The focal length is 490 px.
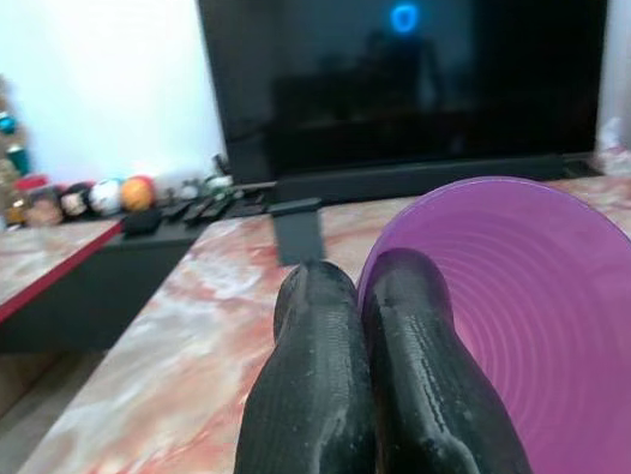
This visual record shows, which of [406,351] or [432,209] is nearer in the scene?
[406,351]

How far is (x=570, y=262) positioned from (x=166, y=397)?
0.379 metres

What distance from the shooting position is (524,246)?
12.3 cm

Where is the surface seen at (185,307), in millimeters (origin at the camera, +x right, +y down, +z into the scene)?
(-155, 85, 572)

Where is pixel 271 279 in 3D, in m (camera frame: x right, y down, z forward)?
(-0.055, 0.054, 0.610)

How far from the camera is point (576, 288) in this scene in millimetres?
119

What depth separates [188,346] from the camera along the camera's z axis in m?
0.489

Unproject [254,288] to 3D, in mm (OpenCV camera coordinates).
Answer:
(-74, 64, 591)

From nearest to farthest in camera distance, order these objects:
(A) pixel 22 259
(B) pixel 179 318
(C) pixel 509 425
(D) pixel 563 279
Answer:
(C) pixel 509 425
(D) pixel 563 279
(B) pixel 179 318
(A) pixel 22 259

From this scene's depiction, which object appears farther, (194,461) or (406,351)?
(194,461)

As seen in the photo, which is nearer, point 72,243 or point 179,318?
point 179,318

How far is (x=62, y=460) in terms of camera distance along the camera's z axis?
1.181 feet

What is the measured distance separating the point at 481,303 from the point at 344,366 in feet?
0.281

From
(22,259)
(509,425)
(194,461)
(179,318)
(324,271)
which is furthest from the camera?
(22,259)

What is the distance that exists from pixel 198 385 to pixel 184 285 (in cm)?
23.5

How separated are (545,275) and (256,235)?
0.674 m

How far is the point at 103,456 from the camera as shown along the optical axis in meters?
0.357

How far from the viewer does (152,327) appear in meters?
0.540

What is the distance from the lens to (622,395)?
10.5cm

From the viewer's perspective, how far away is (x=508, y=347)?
0.445 feet

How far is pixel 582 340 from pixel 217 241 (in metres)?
0.702

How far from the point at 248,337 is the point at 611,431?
1.345 feet

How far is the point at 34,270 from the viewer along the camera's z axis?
30.42 inches
